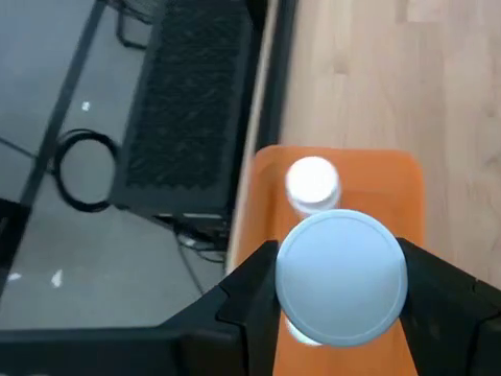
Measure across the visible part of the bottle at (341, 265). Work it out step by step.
True size: about 3.5 cm
Opposite edges: (341, 209), (341, 346)
Size in the image = 346 - 209 = 137 px
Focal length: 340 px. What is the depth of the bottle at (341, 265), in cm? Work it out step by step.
Depth = focal length * true size / size in the image = 340 * 3.5 / 137 = 8.7 cm
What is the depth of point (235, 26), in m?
0.740
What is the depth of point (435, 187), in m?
0.300
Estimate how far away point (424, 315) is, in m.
0.079
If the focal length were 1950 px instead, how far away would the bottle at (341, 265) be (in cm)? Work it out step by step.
Depth = focal length * true size / size in the image = 1950 * 3.5 / 137 = 49.8 cm
